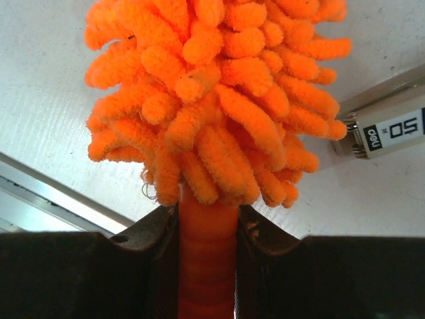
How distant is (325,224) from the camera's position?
178 mm

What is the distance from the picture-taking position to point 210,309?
10.2 cm

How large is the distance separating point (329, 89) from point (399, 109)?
0.042 metres

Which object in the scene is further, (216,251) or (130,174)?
(130,174)

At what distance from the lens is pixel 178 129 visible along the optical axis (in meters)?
0.076

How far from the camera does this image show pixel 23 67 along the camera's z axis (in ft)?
0.513

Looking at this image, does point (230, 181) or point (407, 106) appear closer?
point (230, 181)

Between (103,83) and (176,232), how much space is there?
56 millimetres

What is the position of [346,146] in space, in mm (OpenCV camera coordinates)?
(84, -10, 164)

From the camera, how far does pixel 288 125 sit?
0.098 m

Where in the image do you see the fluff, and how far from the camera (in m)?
(212, 126), 0.084 m

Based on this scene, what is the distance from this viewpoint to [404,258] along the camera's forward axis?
34mm

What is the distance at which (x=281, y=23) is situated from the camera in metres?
0.089

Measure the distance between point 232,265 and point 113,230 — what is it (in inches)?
4.24

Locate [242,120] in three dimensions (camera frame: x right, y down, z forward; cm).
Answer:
(0.9, -1.3, 8.2)

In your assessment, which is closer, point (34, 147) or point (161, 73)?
point (161, 73)

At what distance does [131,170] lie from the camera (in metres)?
0.170

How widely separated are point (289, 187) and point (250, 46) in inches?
2.22
